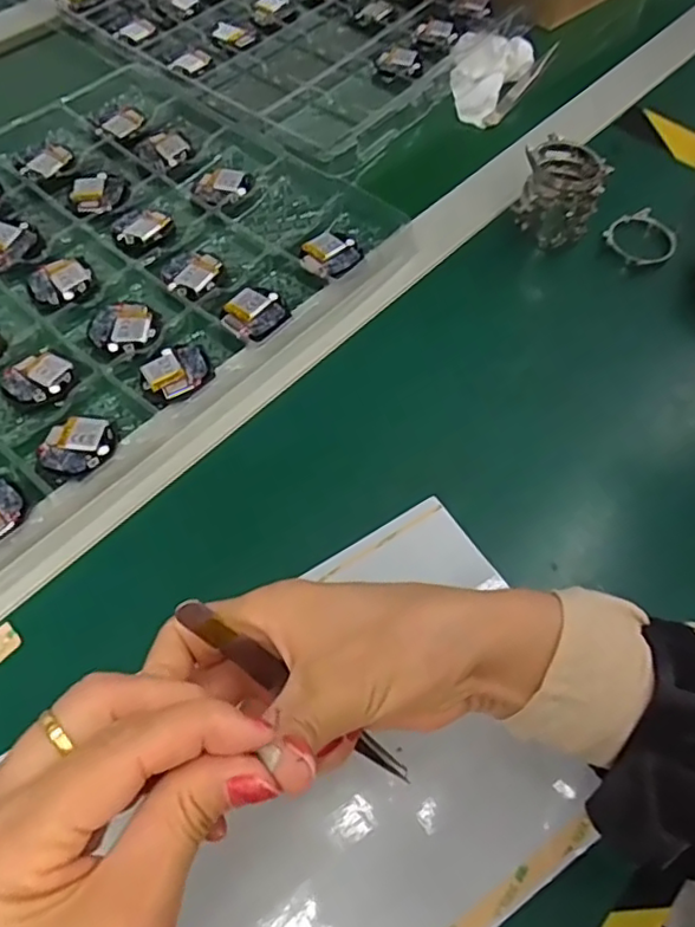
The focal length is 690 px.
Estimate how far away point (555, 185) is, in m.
0.45
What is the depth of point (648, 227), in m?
0.47
